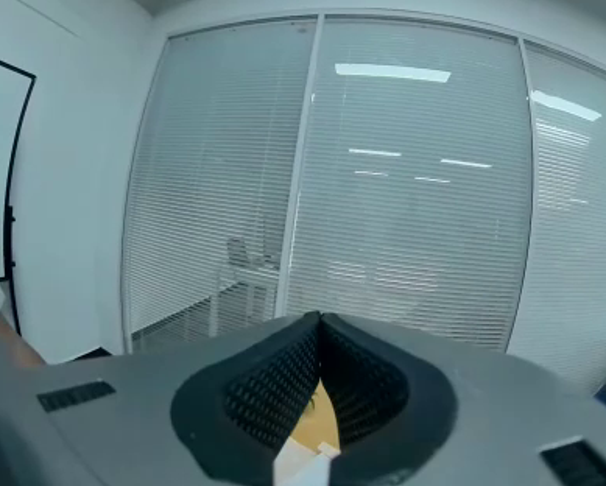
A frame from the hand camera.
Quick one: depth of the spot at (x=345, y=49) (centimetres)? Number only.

95.3

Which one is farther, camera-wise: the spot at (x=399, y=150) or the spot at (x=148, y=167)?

spot at (x=148, y=167)

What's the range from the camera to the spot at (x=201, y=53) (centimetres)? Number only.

113.3

